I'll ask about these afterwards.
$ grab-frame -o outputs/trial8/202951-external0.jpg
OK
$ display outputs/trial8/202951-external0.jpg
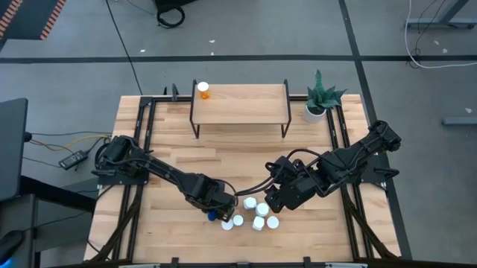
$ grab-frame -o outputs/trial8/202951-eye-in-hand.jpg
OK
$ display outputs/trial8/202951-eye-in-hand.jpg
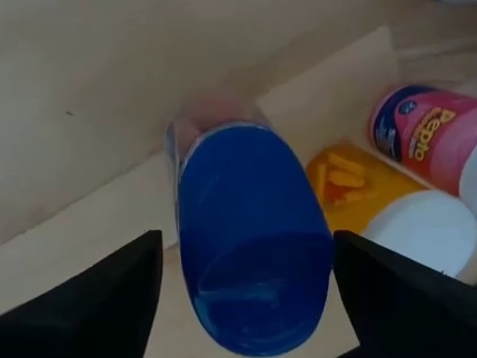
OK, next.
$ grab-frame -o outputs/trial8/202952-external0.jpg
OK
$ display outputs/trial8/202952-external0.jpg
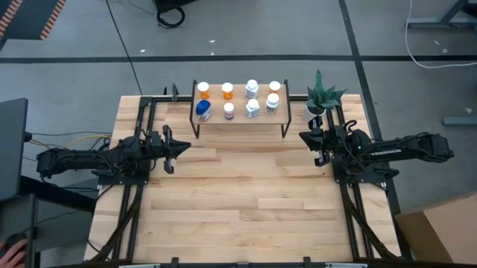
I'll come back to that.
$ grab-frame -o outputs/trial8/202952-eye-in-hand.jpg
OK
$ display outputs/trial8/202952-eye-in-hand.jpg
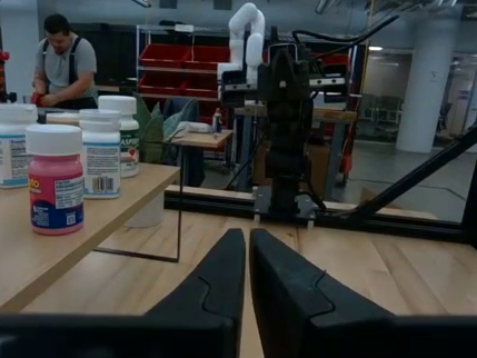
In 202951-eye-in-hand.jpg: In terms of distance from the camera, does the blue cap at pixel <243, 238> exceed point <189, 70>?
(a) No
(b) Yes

(a)

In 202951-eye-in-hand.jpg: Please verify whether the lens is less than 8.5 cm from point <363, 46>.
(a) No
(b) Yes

(a)

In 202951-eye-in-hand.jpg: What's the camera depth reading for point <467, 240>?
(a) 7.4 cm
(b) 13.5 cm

(b)

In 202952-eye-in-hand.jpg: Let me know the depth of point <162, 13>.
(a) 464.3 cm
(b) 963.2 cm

(a)

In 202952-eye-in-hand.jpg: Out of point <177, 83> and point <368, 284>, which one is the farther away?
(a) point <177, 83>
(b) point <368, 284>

(a)

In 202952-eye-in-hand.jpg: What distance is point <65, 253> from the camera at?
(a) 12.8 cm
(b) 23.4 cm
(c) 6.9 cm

(b)

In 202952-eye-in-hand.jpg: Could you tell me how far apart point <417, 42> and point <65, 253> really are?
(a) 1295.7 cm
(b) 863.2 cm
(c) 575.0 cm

(c)

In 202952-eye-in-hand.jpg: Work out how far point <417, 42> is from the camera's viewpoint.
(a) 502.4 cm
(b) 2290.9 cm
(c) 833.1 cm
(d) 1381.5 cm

(a)

